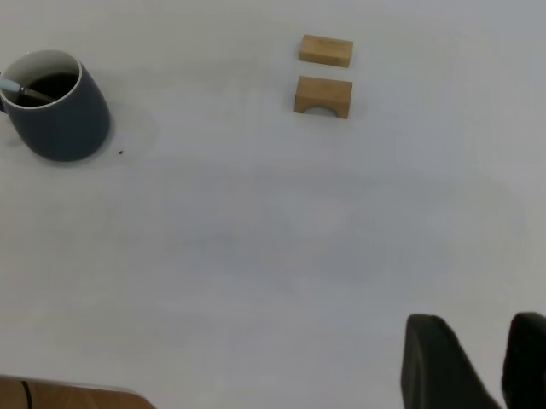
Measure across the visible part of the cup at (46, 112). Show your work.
Physical size ≈ 9.3 cm
Edges: (18, 133), (93, 79)
Size in the image = √((93 − 18)² + (133 − 79)²) = 92 px
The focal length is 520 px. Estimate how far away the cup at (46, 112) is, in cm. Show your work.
Depth = focal length × physical size ÷ size in the image = 520 × 9.3 ÷ 92 = 52.6 cm
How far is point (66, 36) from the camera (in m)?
0.641
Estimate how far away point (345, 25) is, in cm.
65.4
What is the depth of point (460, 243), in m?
0.512
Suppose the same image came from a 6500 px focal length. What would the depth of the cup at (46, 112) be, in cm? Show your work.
Depth = focal length × physical size ÷ size in the image = 6500 × 9.3 ÷ 92 = 657.1 cm
